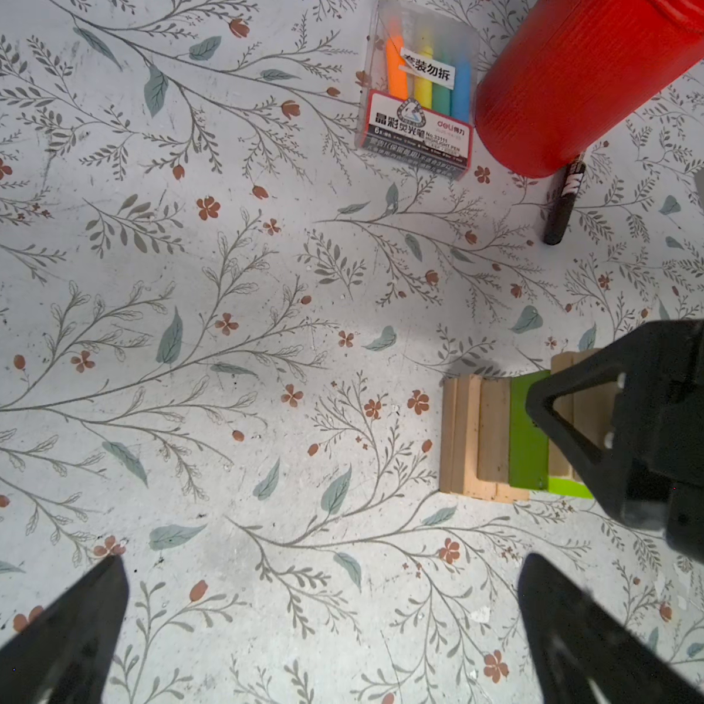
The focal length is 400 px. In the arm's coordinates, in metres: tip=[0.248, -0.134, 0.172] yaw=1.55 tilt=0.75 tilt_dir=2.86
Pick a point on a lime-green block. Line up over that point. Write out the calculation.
Lime-green block: pixel (527, 438)
Where the gripper would land: (255, 509)
Error right in the picture ~ 0.140 m
Error up in the picture ~ 0.038 m
Picture right, in the arm's axes = (cos(yaw), sin(yaw)) = (cos(1.55), sin(1.55)) = (0.021, 1.000)
Picture up, in the arm's axes = (-sin(yaw), cos(yaw)) = (-1.000, 0.021)
Move = error right * picture right + error up * picture up = 0.140 * (0.021, 1.000) + 0.038 * (-1.000, 0.021) = (-0.035, 0.141) m
New position = tip + move = (0.248, -0.134) + (-0.035, 0.141) = (0.213, 0.007) m
Length of the move = sqrt((-0.035)**2 + 0.141**2) = 0.145 m
Lined up before the move (within 0.02 m)? 0.145 >= 0.02, so no
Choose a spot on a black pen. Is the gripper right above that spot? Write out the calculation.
Black pen: pixel (574, 174)
Where the gripper would land: (255, 509)
Error right in the picture ~ 0.268 m
Error up in the picture ~ 0.258 m
Picture right, in the arm's axes = (cos(yaw), sin(yaw)) = (cos(1.55), sin(1.55)) = (0.021, 1.000)
Picture up, in the arm's axes = (-sin(yaw), cos(yaw)) = (-1.000, 0.021)
Move = error right * picture right + error up * picture up = 0.268 * (0.021, 1.000) + 0.258 * (-1.000, 0.021) = (-0.252, 0.273) m
New position = tip + move = (0.248, -0.134) + (-0.252, 0.273) = (-0.004, 0.139) m
Length of the move = sqrt((-0.252)**2 + 0.273**2) = 0.372 m
Lined up (within 0.02 m)? 0.372 >= 0.02, so no
